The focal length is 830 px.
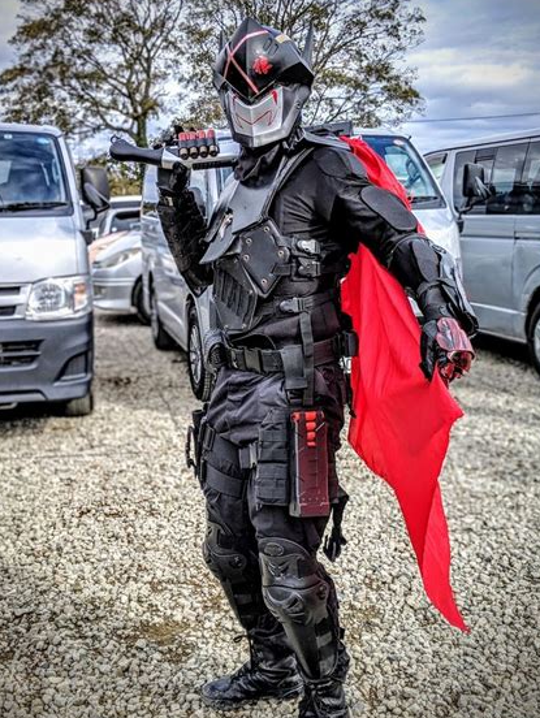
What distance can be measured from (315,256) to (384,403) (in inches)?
22.5

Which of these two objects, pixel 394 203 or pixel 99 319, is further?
pixel 99 319

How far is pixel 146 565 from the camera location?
383 cm

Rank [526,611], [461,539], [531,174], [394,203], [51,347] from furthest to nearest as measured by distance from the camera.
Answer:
[531,174] → [51,347] → [461,539] → [526,611] → [394,203]

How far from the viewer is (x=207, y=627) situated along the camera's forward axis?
3330mm

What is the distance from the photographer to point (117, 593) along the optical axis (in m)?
3.59

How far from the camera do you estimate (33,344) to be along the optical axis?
220 inches

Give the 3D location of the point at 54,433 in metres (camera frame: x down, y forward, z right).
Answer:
(0.54, 5.94, -1.55)

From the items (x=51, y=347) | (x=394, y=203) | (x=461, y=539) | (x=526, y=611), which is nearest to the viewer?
(x=394, y=203)

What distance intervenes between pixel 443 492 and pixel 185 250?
8.61 ft

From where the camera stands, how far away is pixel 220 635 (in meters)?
3.28

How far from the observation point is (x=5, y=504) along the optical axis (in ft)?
15.2

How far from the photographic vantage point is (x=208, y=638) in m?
3.26

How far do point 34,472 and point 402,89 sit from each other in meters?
3.29

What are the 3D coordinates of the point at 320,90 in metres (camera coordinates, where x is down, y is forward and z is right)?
(-0.98, 3.02, 0.19)

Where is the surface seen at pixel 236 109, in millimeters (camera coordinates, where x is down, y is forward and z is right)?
(-741, 2450, -101)

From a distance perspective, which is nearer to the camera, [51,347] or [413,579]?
[413,579]

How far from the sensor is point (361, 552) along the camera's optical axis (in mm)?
3953

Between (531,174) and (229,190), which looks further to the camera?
(531,174)

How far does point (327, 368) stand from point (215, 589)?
152 centimetres

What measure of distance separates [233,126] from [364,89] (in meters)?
0.79

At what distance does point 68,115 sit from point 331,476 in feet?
6.86

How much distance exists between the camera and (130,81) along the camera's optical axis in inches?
123
